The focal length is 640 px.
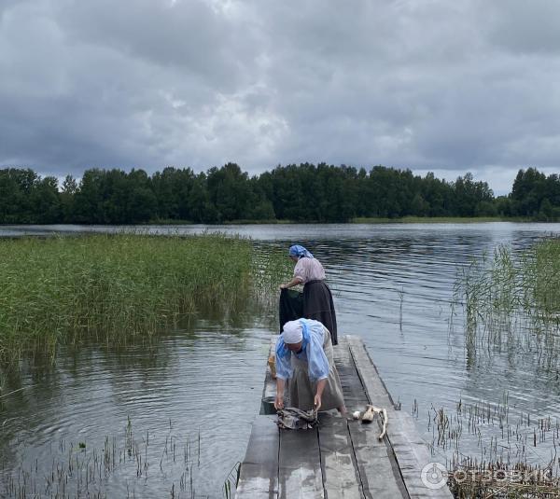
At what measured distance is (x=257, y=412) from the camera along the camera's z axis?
1041 cm

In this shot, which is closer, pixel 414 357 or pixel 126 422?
pixel 126 422

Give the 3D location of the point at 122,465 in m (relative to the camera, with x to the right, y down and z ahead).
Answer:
(-2.04, 2.80, 8.22)

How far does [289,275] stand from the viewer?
2395cm

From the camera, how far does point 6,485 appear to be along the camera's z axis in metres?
7.63

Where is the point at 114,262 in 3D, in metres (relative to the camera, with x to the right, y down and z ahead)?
(-4.73, 0.37, 18.14)

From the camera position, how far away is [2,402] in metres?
10.7

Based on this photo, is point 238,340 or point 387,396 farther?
point 238,340

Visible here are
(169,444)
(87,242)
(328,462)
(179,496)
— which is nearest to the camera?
(328,462)

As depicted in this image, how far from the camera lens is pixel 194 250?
22.5 m

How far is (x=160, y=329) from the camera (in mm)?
16891

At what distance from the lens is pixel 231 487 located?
7656mm

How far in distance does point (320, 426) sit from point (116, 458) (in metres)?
3.04

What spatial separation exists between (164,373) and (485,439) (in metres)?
6.46

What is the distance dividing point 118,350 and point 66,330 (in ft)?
6.34

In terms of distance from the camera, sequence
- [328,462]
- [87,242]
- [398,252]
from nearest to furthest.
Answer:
1. [328,462]
2. [87,242]
3. [398,252]

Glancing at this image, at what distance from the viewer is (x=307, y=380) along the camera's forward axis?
23.9ft

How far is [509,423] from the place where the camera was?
970cm

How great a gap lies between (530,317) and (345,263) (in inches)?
736

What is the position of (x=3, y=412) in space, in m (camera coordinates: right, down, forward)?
(-4.47, 2.64, 10.26)

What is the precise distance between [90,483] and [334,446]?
3.18 metres

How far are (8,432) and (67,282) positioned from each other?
724 cm

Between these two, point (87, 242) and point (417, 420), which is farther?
point (87, 242)
